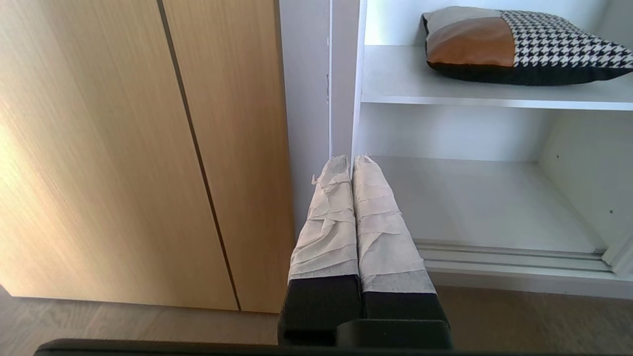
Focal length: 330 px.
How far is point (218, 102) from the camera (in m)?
0.545
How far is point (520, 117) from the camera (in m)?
1.221
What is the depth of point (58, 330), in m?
0.920
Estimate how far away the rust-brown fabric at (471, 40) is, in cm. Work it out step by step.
Physical span ≈ 20.1 cm
Endpoints: (429, 38), (513, 42)
Apparent span = √((513 - 429)² + (42 - 38)²) = 84 px
Distance = focal length × physical span / apparent span = 330 × 20.1 / 84 = 79.0 cm
